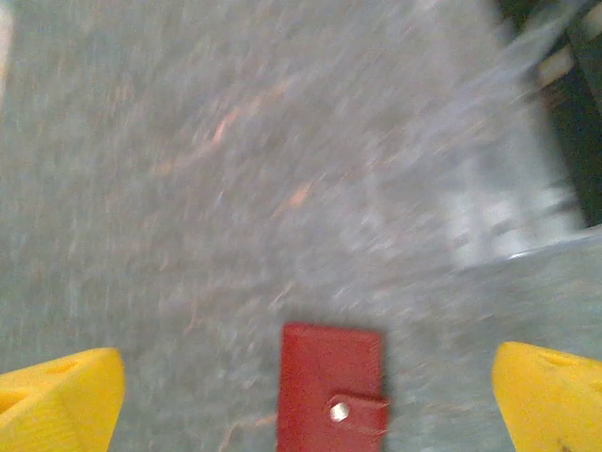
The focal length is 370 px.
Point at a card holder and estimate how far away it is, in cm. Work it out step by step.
Pixel: (331, 386)
Endpoints: (278, 387), (382, 387)
Size in the image = 382 - 278 = 104 px
True size: about 7.8 cm
Depth = focal length * true size / size in the image = 370 * 7.8 / 104 = 27.8 cm
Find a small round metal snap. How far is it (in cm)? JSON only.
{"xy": [339, 411], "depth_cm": 25.2}
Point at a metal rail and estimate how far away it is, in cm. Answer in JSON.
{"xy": [508, 217], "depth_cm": 23.0}
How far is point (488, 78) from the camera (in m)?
0.229
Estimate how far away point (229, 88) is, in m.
0.356
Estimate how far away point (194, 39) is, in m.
0.389
